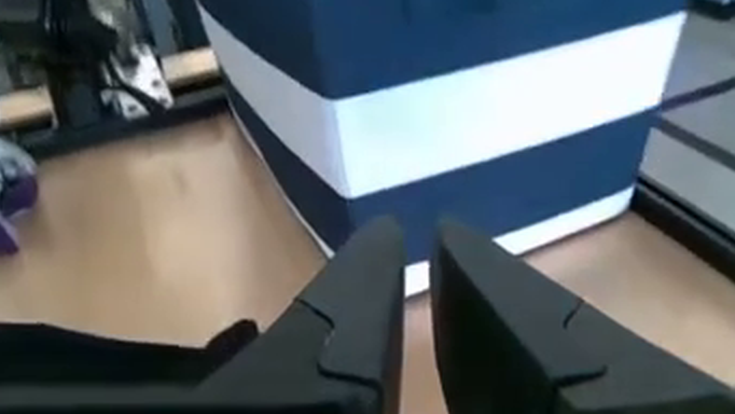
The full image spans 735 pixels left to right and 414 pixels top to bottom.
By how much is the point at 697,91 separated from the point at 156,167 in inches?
98.28

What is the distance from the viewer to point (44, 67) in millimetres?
646

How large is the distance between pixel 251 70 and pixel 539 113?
0.195 meters

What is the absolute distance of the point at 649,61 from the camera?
17.10 inches

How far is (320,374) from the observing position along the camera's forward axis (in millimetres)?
62

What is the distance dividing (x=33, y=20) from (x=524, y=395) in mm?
630

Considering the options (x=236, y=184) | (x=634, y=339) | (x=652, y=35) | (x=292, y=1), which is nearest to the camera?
(x=634, y=339)

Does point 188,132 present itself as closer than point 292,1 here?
No

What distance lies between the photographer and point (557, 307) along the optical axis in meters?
0.076

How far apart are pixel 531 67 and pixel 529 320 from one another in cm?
33.7

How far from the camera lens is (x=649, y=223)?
0.531 m

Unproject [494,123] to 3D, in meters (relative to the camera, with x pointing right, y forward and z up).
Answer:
(0.073, 0.403, 0.048)

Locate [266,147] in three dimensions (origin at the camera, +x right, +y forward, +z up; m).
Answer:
(-0.080, 0.546, 0.047)

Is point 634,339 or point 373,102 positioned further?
point 373,102

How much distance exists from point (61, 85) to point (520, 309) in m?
0.673

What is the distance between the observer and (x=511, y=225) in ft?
1.536

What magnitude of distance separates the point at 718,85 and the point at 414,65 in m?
2.687

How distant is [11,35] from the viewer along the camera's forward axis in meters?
0.604

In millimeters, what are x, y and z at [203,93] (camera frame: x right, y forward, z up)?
(-175, 736, 121)

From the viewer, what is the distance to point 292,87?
39.3 centimetres

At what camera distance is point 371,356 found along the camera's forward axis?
6.6 cm

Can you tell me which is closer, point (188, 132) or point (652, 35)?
point (652, 35)

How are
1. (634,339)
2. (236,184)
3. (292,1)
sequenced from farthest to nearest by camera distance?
(236,184) > (292,1) > (634,339)
